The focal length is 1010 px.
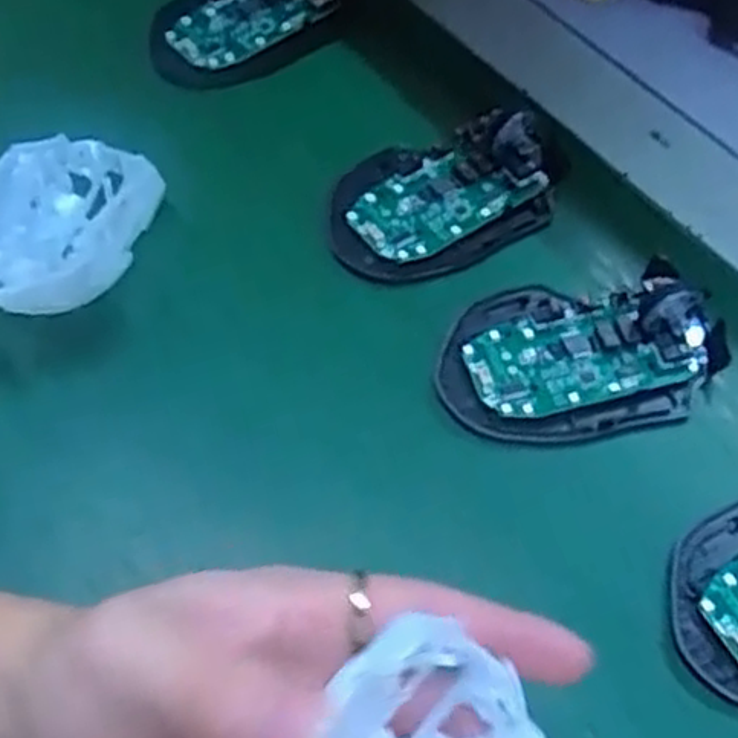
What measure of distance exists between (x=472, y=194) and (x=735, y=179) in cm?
12.5

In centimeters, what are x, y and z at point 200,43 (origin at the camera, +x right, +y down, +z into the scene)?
(-8.5, -16.4, 51.7)

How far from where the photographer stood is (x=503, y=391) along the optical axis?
1.317 feet

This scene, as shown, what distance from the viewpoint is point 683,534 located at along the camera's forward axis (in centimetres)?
37.5

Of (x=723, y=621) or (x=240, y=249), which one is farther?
(x=240, y=249)

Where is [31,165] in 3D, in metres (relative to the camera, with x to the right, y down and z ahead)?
(-0.150, -0.090, 0.451)

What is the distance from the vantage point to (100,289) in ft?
1.424

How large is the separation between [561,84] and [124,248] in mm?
232

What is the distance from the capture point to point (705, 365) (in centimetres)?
40.8

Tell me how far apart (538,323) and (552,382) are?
0.097ft

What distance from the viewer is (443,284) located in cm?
44.1

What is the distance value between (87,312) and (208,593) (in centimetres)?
20.2

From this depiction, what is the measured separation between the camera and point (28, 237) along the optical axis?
427mm

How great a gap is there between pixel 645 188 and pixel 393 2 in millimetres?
170

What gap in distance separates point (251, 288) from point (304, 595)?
0.199 metres

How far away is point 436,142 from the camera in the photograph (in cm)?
47.2

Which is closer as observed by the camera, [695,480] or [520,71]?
[695,480]

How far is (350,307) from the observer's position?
1.451 feet

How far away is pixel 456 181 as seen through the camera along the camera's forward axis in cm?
46.3

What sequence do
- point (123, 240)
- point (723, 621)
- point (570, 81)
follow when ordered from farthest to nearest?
point (570, 81) → point (123, 240) → point (723, 621)

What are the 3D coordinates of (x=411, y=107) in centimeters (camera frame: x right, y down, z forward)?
(2.1, -12.6, 49.5)

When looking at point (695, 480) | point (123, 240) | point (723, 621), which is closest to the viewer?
point (723, 621)

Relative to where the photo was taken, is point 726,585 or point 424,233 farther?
point 424,233
